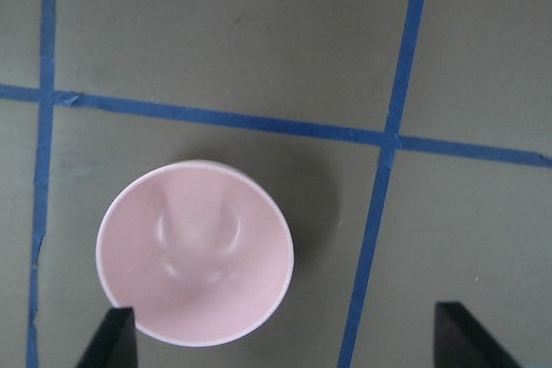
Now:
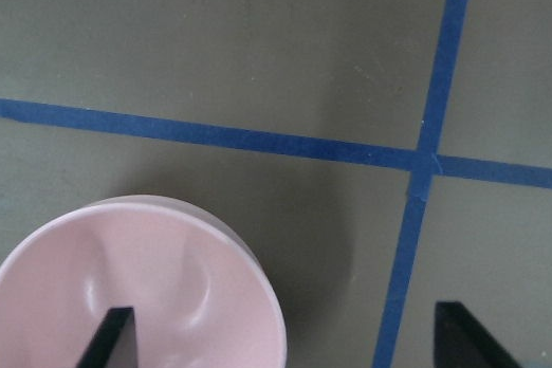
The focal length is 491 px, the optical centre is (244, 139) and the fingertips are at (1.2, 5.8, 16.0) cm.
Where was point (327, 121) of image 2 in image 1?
[322, 111]
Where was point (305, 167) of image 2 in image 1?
[306, 143]
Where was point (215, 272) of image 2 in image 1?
[244, 215]
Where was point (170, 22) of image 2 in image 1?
[215, 43]
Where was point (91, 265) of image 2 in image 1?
[161, 211]
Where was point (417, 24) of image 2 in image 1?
[384, 44]
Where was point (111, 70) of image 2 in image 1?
[174, 76]
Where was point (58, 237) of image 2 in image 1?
[142, 190]
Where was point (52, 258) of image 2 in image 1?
[137, 205]
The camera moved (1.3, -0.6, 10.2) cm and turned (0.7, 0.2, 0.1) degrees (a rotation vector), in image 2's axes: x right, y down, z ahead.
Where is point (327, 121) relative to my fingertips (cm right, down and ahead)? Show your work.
In image 1: (322, 111)
Lens distortion: small
Without the rotation = (322, 111) rotated by (-0.7, -0.2, -0.1) degrees = (320, 117)
Shift in x = 320 - 327 = -7 px, too small to triangulate
Depth by eye: about 22.7 cm
Right of the camera = (x - centre x) * depth / focal length = (327 - 244) * 22.7 / 491 = 3.8 cm
Down from the camera = (y - centre y) * depth / focal length = (121 - 139) * 22.7 / 491 = -0.8 cm
Offset = (right, down, depth) - fingertips = (3.8, -0.8, 22.7) - (1.2, 5.8, 16.0) = (2.6, -6.6, 6.7) cm
Would closing now pinch that exact spot? no
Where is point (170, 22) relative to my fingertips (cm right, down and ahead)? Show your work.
In image 1: (215, 43)
Lens distortion: small
Without the rotation = (215, 43) rotated by (-0.7, -0.2, -0.1) degrees = (213, 49)
Shift in x = 213 - 170 = 43 px
Pixels from centre = 213 - 244 = -31 px
Depth = (focal length * move right - pixels from centre * move ahead) / shift = (491 * 1.3 - (-31) * 10.2) / 43 = (638.3 - (-316.2)) / 43 = 954.5 / 43 = 22.2 cm
Right of the camera = (x - centre x) * depth / focal length = (170 - 244) * 22.2 / 491 = -3.3 cm
Down from the camera = (y - centre y) * depth / focal length = (22 - 139) * 22.2 / 491 = -5.3 cm
Offset = (right, down, depth) - fingertips = (-3.3, -5.3, 22.2) - (1.2, 5.8, 16.0) = (-4.5, -11.1, 6.2) cm
Would closing now pinch that exact spot? no
